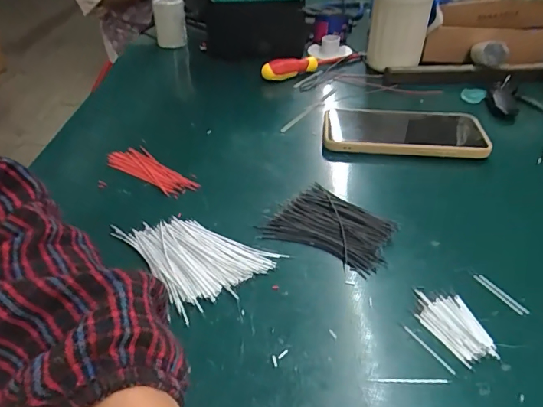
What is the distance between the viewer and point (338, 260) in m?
0.325

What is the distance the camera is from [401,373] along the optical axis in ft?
0.828

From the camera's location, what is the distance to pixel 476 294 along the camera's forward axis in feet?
0.984

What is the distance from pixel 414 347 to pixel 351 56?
477 millimetres

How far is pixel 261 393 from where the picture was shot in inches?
9.60

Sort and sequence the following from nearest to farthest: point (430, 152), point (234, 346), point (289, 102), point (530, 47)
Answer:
point (234, 346)
point (430, 152)
point (289, 102)
point (530, 47)

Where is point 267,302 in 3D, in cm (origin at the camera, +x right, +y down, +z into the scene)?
(-0.3, 6.8, 29.5)

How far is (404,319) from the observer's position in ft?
0.930

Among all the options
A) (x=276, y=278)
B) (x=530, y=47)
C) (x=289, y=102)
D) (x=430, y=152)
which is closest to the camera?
(x=276, y=278)

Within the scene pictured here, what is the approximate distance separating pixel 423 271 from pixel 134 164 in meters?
0.283

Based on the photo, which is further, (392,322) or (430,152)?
(430,152)

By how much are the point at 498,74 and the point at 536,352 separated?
0.426 meters

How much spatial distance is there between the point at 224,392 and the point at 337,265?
12.4cm

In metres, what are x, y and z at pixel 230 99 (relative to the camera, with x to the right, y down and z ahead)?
(-0.064, -0.161, 0.665)

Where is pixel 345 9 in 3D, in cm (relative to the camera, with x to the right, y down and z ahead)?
(15.2, -40.0, 88.9)

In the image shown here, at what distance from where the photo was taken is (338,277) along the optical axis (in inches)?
12.29

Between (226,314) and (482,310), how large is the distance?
0.564 feet

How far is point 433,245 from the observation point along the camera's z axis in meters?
0.340

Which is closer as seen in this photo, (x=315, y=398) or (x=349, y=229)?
(x=315, y=398)

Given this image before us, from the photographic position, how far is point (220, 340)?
0.271 meters

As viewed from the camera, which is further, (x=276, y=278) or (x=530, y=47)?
(x=530, y=47)

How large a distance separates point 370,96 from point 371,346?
368mm

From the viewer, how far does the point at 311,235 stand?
1.129 ft
